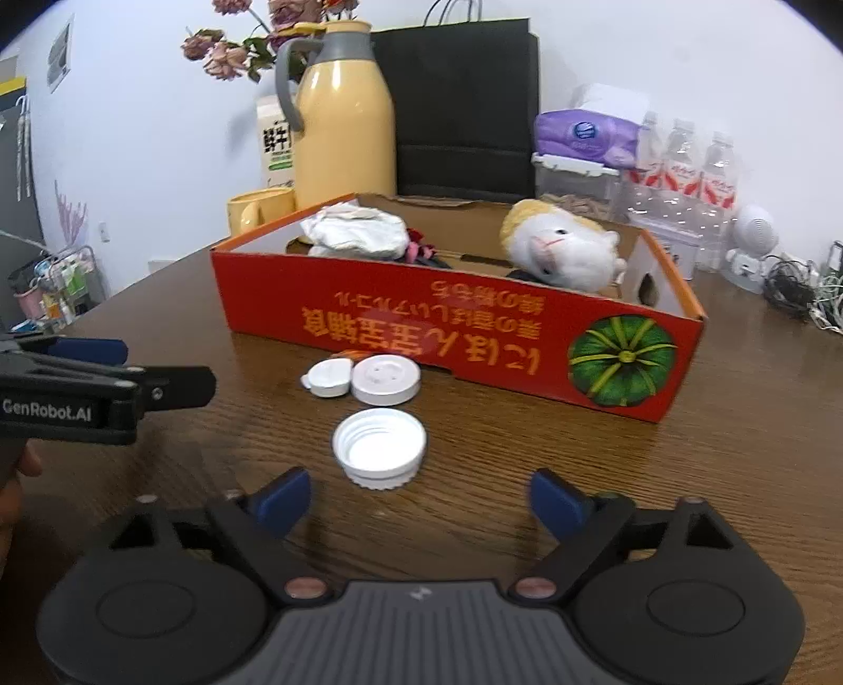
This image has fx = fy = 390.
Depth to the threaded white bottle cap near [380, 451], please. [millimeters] 170 mm or so.
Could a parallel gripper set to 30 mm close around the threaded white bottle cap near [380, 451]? no
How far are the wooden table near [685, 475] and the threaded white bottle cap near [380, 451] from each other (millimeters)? I'd say 159 mm.
